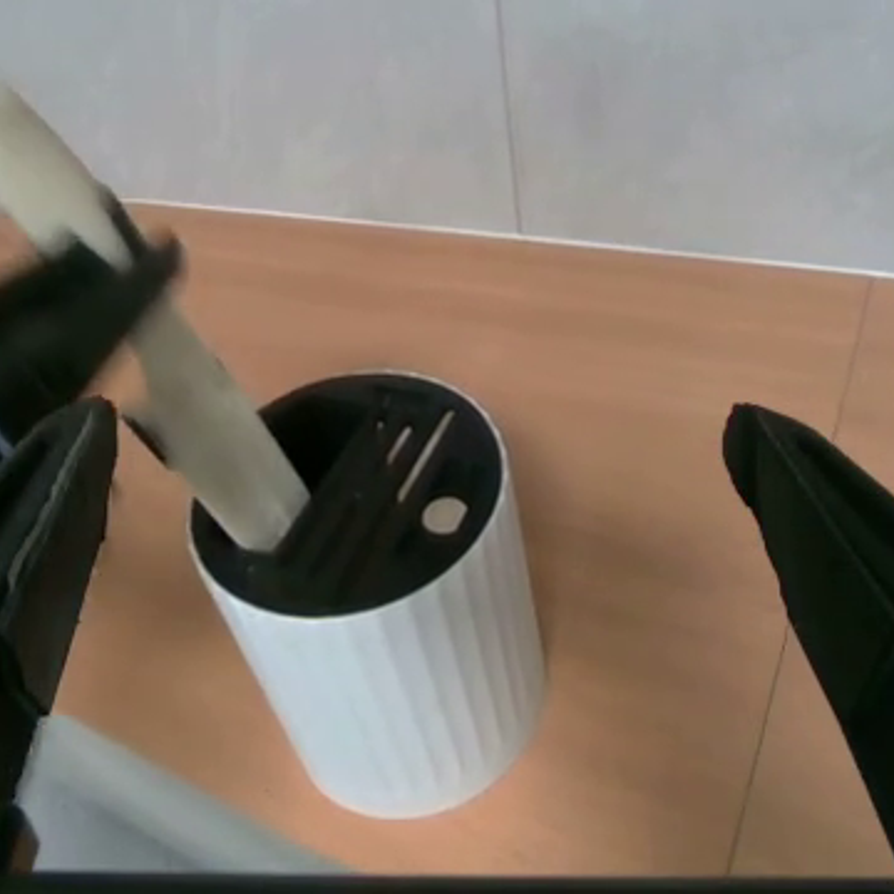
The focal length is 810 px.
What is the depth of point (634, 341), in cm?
71.7
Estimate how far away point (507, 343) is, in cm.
75.8
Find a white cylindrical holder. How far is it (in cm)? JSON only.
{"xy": [378, 617], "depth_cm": 32.7}
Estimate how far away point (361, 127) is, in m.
0.856
